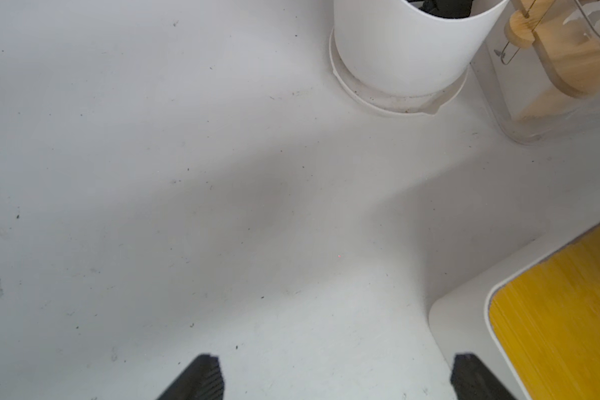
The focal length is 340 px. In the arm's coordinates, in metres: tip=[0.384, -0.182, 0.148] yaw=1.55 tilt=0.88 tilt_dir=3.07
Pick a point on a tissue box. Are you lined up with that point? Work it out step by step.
Tissue box: at (564, 79)
Going straight down, the gripper lands at: (326, 348)
Gap right in the image ~ 0.148 m
Gap up in the image ~ 0.147 m
Image right, in the arm's axes = (cos(yaw), sin(yaw)) = (cos(1.55), sin(1.55)) = (0.021, 1.000)
Image up, in the arm's axes = (-sin(yaw), cos(yaw)) = (-1.000, 0.021)
Move = gap right * image right + gap up * image up = 0.148 * (0.021, 1.000) + 0.147 * (-1.000, 0.021) = (-0.144, 0.151) m
Target = tip + move = (0.384, -0.182) + (-0.144, 0.151) = (0.240, -0.031) m
Length of the move = sqrt((-0.144)**2 + 0.151**2) = 0.209 m
Lined up (within 0.02 m)? 0.209 >= 0.02, so no
